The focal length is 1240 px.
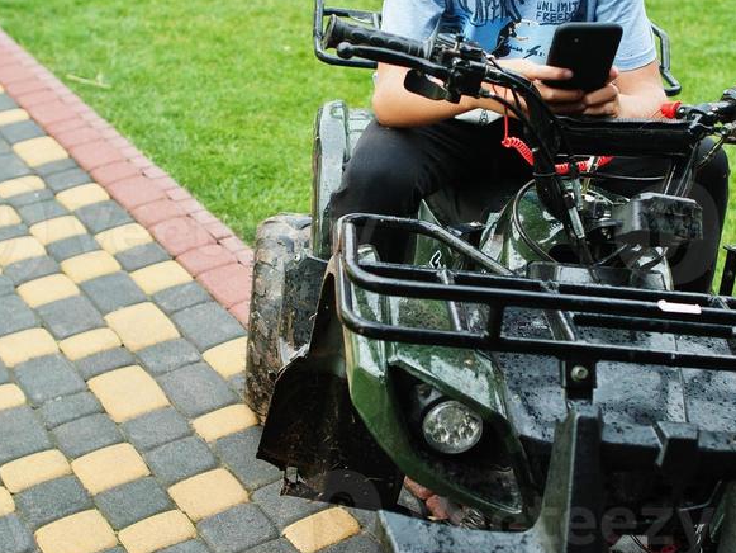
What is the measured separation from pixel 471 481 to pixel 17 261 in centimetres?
313

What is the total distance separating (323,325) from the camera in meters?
2.63

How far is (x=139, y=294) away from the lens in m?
4.61

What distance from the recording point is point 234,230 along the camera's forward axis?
16.4 ft

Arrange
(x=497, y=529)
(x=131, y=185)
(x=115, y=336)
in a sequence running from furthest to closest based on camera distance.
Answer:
(x=131, y=185), (x=115, y=336), (x=497, y=529)

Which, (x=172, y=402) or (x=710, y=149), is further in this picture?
(x=172, y=402)

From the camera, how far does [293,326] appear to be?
3389 millimetres

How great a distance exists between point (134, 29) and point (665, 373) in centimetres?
560

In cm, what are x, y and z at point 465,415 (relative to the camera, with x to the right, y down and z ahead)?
(17, 24, 212)

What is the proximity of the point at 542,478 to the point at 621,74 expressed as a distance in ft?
4.15

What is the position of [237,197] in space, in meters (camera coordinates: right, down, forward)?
(-0.54, -0.33, 5.22)

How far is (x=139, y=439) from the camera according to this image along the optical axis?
385 centimetres

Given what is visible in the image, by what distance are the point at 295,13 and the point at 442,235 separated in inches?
210

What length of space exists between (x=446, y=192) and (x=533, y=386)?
0.96 meters

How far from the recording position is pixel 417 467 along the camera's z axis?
2124 mm

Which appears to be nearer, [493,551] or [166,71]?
[493,551]

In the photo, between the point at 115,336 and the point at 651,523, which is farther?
the point at 115,336

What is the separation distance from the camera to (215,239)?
492 centimetres

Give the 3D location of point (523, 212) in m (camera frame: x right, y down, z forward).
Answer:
(0.32, -0.13, 2.49)

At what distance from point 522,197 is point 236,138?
3419mm

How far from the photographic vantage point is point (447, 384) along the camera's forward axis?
207 centimetres

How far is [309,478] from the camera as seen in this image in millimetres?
3047

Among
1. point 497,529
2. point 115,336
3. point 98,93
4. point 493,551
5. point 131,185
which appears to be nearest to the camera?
point 493,551
